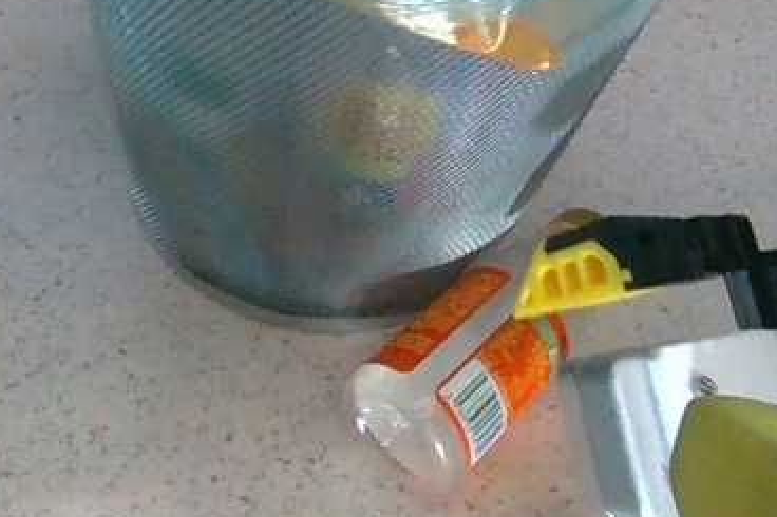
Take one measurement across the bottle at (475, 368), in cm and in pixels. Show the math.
Actual size ≈ 5.5 cm
Opposite edges: (423, 312), (517, 414)
Apparent size = sqrt((517 - 423)^2 + (414 - 312)^2) = 139 px
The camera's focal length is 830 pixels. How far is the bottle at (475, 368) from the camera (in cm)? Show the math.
Depth = focal length * actual size / apparent size = 830 * 5.5 / 139 = 32.8 cm
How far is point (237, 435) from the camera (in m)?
0.36
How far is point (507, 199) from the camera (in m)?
0.34
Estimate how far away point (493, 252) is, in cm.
38.8
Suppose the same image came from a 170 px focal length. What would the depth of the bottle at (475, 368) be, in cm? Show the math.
Depth = focal length * actual size / apparent size = 170 * 5.5 / 139 = 6.7 cm
